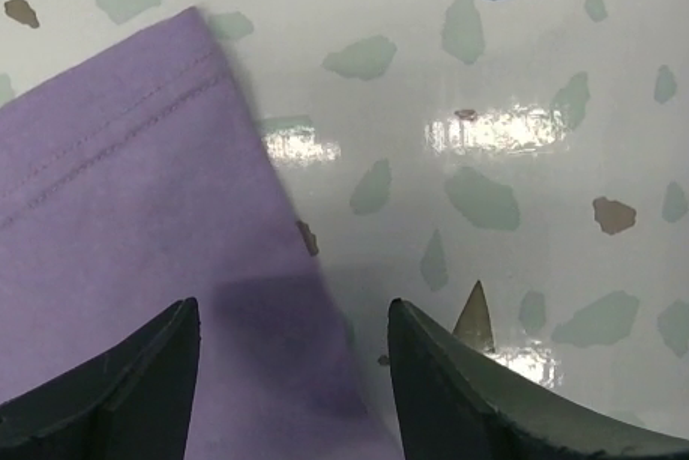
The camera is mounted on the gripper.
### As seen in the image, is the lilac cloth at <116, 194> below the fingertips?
No.

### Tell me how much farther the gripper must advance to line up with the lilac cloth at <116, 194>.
Around 2.9 cm.

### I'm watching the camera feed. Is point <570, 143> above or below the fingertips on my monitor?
Above.

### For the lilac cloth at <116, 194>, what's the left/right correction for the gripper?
Left: 4.7 cm.

